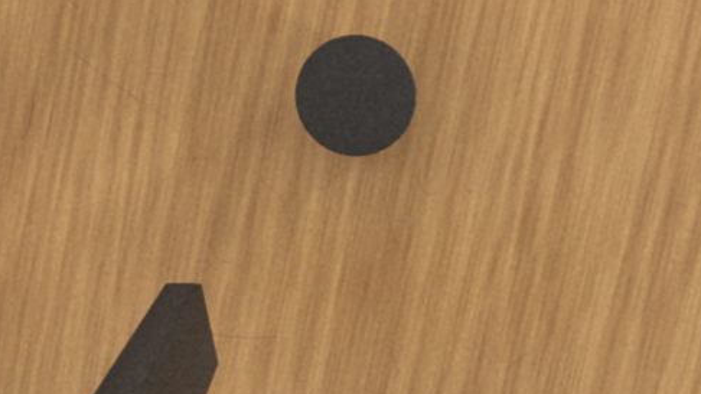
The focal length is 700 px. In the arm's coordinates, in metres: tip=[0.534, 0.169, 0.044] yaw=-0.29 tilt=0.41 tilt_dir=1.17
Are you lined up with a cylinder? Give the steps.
Cylinder: pixel (355, 95)
Going straight down, the gripper lands at: (468, 256)
Error right in the picture: about -0.026 m
Error up in the picture: about 0.041 m
Picture right, in the arm's axes = (cos(yaw), sin(yaw)) = (cos(-0.29), sin(-0.29)) = (0.958, -0.286)
Picture up, in the arm's axes = (-sin(yaw), cos(yaw)) = (0.286, 0.958)
Move = error right * picture right + error up * picture up = -0.026 * (0.958, -0.286) + 0.041 * (0.286, 0.958) = (-0.013, 0.047) m
Goal = tip + move = (0.534, 0.169) + (-0.013, 0.047) = (0.521, 0.216) m
Distance to move = sqrt((-0.013)^2 + 0.047^2) = 0.049 m
Lined up (within 0.02 m)? 0.049 >= 0.02, so no
